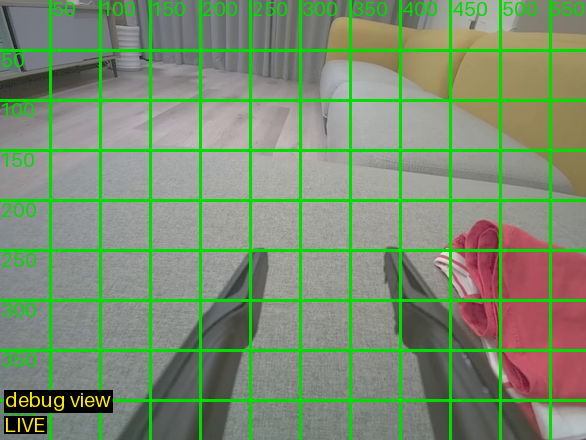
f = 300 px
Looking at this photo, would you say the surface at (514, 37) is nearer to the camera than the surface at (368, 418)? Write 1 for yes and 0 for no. 0
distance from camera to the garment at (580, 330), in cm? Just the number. 18.0
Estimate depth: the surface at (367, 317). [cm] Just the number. 21.3
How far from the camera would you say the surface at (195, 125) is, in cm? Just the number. 175.0
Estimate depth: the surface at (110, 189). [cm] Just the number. 35.2
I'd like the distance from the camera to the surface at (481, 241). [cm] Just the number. 21.5
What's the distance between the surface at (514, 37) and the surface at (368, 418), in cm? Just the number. 148.8
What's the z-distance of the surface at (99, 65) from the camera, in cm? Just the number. 274.6
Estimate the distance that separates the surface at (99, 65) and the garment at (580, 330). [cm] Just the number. 348.2
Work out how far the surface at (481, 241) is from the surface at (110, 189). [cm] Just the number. 37.8
